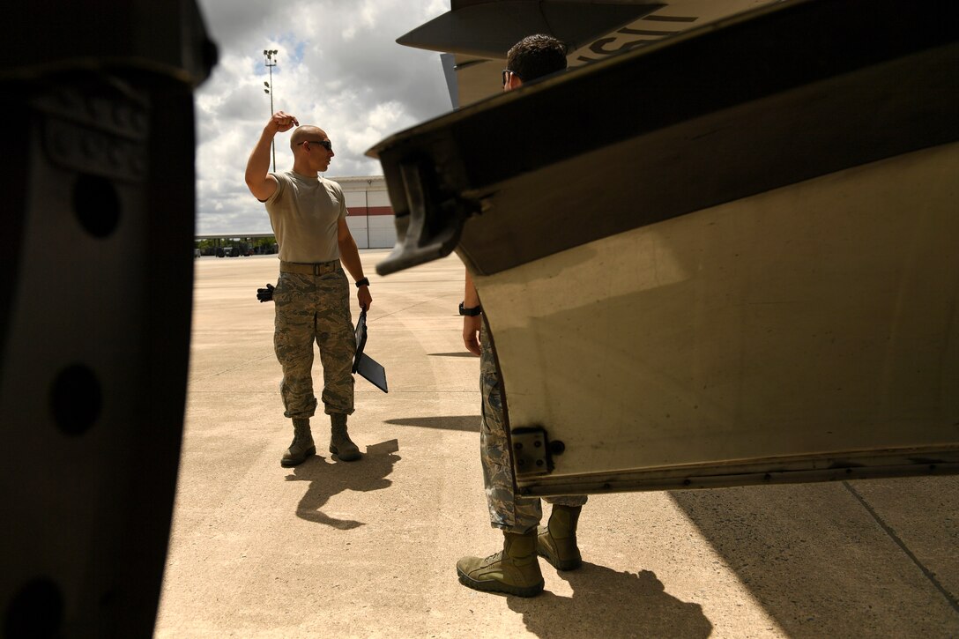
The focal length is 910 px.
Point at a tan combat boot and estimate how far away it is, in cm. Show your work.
Pixel: (505, 568)
Edge pixels: (459, 577), (538, 560)
Size in pixels = √((538 - 459)² + (577 - 560)²) = 81 px
Actual size ≈ 26.5 cm
Depth = focal length × actual size / size in pixels = 910 × 26.5 / 81 = 297.7 cm
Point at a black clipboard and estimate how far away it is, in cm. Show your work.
Pixel: (367, 360)
Edge pixels: (360, 312), (383, 391)
Size in pixels = √((383 - 360)² + (391 - 312)²) = 82 px
Actual size ≈ 42.7 cm
Depth = focal length × actual size / size in pixels = 910 × 42.7 / 82 = 473.9 cm
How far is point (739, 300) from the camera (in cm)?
217.6
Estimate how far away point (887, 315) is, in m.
2.16
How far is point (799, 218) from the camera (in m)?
2.12
